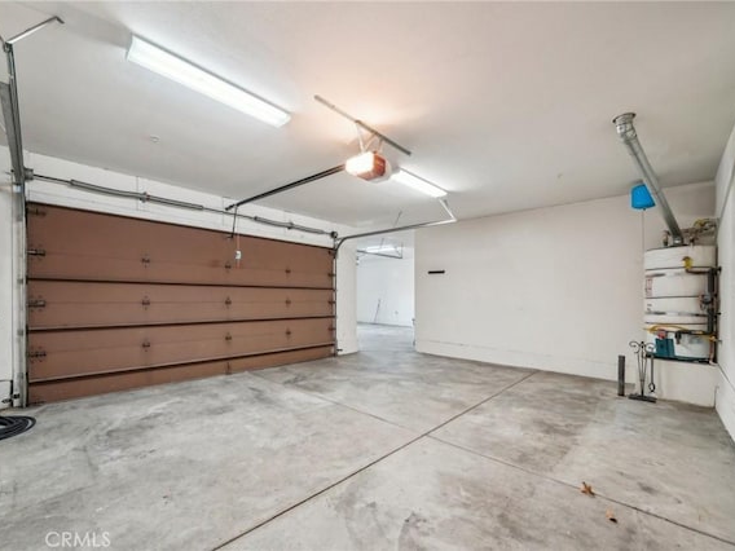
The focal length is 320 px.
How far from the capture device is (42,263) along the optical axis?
354cm

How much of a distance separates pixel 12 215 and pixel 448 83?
4600 millimetres

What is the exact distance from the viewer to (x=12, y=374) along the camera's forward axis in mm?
3330

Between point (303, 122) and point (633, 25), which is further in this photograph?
point (303, 122)

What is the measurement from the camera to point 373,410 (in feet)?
11.5

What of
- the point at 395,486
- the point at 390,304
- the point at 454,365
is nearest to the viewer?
the point at 395,486

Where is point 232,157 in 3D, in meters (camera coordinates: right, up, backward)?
(-1.52, 1.33, -3.58)

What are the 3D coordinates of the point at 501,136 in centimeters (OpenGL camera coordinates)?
(127, 133, -315)

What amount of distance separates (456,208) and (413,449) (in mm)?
4253

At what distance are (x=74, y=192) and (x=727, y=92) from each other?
6287mm

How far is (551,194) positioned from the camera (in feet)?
16.1

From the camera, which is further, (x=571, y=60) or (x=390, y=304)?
(x=390, y=304)

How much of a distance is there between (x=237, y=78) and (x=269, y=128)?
71 cm

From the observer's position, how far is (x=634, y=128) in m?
2.96

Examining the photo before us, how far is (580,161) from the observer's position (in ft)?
12.2

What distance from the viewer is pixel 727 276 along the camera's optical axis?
3263 millimetres

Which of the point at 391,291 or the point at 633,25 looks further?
the point at 391,291

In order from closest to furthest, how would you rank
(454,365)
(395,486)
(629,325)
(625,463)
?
1. (395,486)
2. (625,463)
3. (629,325)
4. (454,365)

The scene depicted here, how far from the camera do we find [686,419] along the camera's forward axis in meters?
3.34

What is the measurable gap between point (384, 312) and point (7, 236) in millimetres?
11081

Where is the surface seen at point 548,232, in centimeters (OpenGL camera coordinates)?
(303, 73, -557)

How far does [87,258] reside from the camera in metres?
3.85

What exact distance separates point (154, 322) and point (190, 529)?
3.42 meters
